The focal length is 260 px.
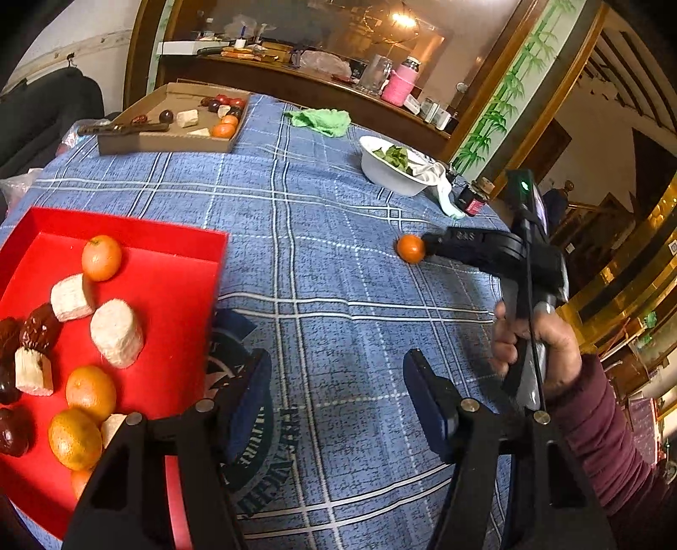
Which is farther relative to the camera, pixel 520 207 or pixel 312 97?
pixel 312 97

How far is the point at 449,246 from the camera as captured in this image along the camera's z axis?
0.234 meters

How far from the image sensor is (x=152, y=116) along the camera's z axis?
30.7 cm

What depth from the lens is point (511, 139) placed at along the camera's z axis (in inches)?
29.35

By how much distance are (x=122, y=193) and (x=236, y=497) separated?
0.301 metres

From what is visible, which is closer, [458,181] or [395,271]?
[395,271]

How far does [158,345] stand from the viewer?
0.140 m

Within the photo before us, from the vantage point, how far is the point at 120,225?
0.490 feet

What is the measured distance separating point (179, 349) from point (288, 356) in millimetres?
77

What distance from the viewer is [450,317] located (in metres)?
0.271

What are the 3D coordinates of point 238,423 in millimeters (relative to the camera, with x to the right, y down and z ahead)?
(-32, 44, 70)

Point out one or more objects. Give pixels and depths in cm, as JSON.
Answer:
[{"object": "red tray", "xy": [169, 296], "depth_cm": 16.4}, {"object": "cardboard box", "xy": [169, 123], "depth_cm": 30.1}]

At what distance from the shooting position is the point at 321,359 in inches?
7.25

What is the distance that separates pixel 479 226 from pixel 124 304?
58.1cm

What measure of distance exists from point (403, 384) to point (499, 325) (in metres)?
0.104

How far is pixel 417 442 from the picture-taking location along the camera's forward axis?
16.6cm

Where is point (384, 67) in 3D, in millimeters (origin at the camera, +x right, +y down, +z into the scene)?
(149, -694, 604)

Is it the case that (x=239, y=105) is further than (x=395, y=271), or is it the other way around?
(x=239, y=105)
